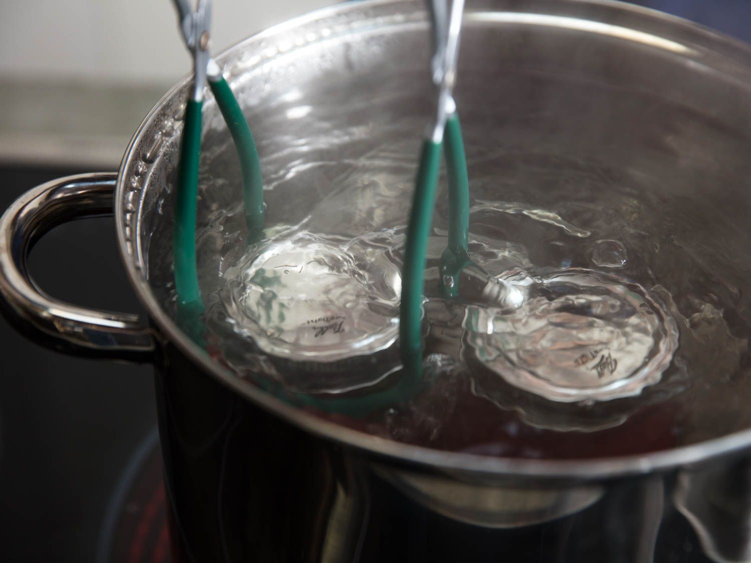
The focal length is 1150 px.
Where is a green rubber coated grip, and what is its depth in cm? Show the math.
Location: (417, 258)
Edge pixels: (408, 373), (428, 141)
Size in the image = √((428 − 408)² + (373 − 141)²) = 233 px
True size ≈ 9.2 cm
Distance = focal length × true size ÷ size in the image = 1150 × 9.2 ÷ 233 = 45.4 cm
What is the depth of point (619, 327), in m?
0.532
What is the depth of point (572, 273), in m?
0.581
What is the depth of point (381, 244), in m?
0.596
